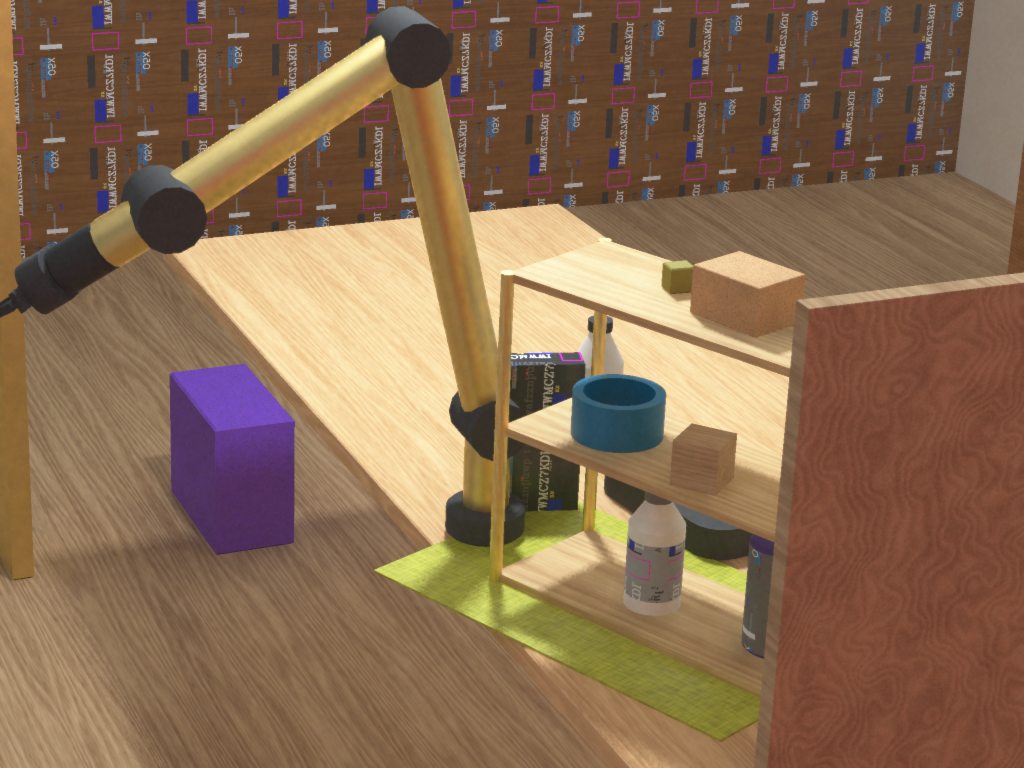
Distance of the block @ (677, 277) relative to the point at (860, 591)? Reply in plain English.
Just about 0.55 metres.
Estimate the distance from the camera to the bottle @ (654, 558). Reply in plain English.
About 2.47 metres from the camera.
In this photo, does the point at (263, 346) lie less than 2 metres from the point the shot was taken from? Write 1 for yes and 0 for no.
0
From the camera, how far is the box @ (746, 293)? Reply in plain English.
Estimated at 2.29 metres.
